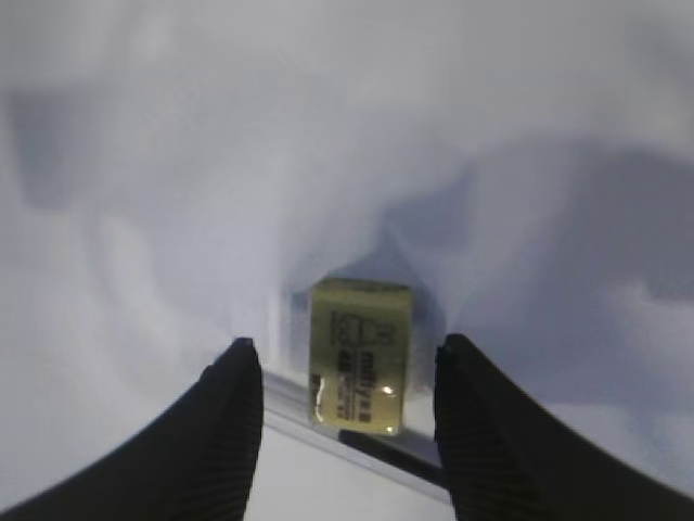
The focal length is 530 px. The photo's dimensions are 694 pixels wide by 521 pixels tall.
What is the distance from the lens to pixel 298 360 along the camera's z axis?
0.438 ft

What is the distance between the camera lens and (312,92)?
112mm

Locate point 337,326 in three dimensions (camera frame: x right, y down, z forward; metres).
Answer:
(-0.003, 0.019, 0.116)

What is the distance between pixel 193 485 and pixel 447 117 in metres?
0.079

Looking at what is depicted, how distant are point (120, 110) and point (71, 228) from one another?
35 millimetres

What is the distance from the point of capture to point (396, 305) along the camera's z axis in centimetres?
11.4

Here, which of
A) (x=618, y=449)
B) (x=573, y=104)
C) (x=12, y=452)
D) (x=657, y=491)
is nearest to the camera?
(x=657, y=491)

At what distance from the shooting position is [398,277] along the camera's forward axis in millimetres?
121

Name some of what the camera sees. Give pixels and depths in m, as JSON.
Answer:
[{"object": "eraser", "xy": [360, 357], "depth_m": 0.116}, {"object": "pen", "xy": [380, 446], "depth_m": 0.134}]

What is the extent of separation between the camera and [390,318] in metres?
0.113

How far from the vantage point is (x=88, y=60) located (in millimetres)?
121

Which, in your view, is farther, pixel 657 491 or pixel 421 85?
pixel 421 85

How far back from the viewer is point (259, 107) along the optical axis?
0.116m

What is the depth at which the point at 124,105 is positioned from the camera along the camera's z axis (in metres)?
0.122

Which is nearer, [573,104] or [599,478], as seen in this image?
[599,478]

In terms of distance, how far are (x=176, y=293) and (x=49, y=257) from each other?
3.6 cm

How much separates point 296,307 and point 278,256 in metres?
0.014

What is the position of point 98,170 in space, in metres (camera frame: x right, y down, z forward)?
(-0.060, -0.016, 0.129)
